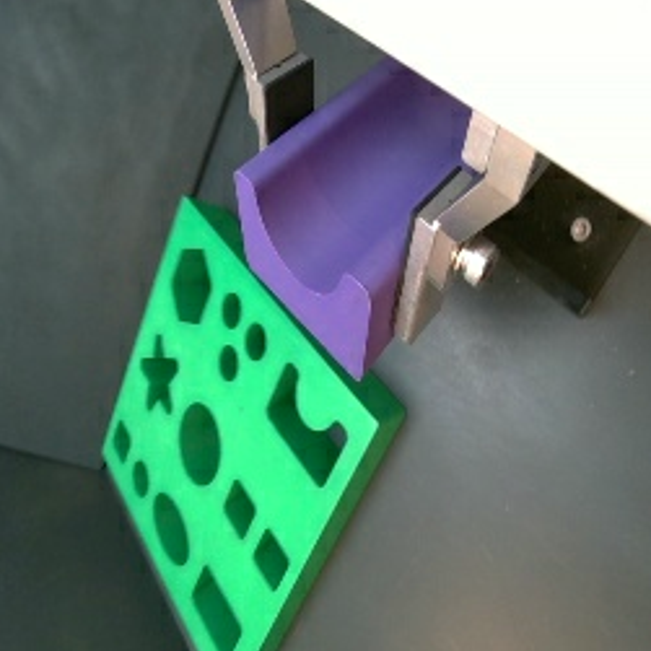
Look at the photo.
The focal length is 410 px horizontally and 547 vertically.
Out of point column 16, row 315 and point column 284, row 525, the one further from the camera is point column 16, row 315.
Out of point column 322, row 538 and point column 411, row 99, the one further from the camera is point column 322, row 538.
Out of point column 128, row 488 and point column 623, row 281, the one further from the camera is point column 128, row 488.
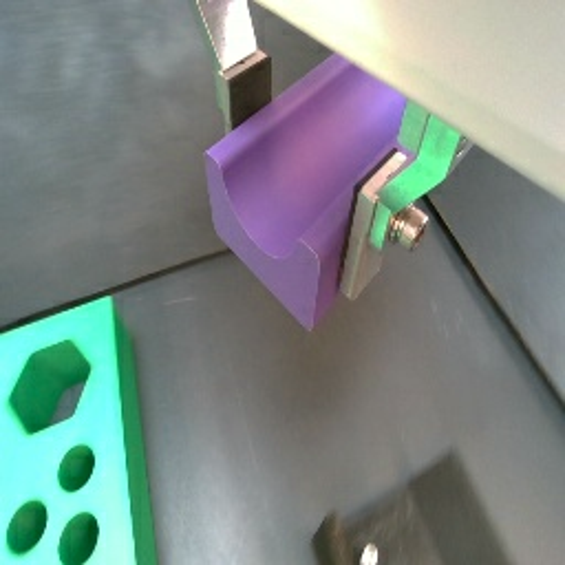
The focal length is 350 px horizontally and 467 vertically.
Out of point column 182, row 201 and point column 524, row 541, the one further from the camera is point column 182, row 201.
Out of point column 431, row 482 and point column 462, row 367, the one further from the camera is point column 462, row 367.
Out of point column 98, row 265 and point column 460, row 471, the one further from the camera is point column 98, row 265.
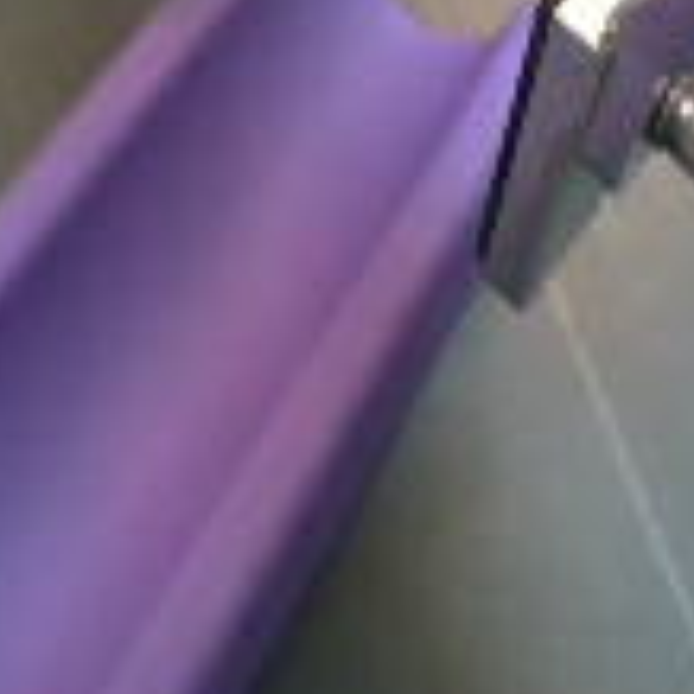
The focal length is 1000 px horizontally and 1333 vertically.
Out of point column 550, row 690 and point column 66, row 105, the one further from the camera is point column 66, row 105.
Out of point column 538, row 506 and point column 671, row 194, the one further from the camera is point column 671, row 194.
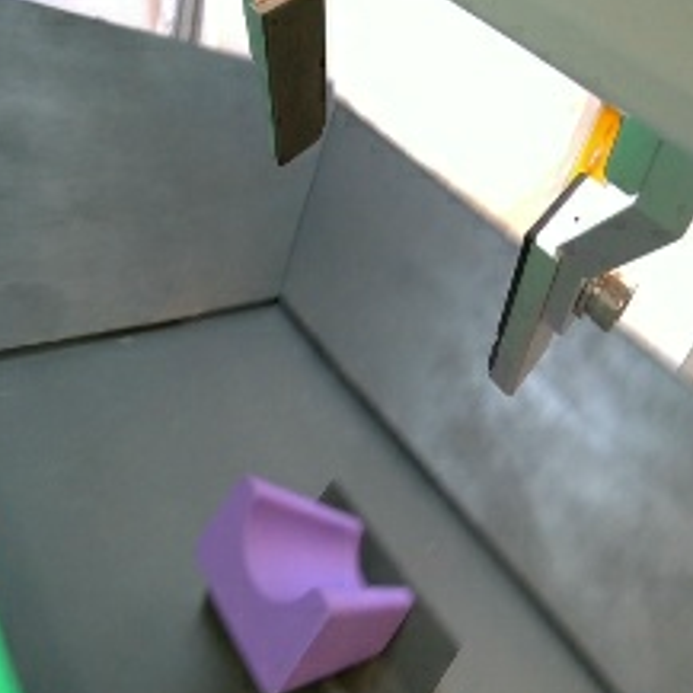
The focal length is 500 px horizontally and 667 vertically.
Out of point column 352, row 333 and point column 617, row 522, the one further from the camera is point column 352, row 333.
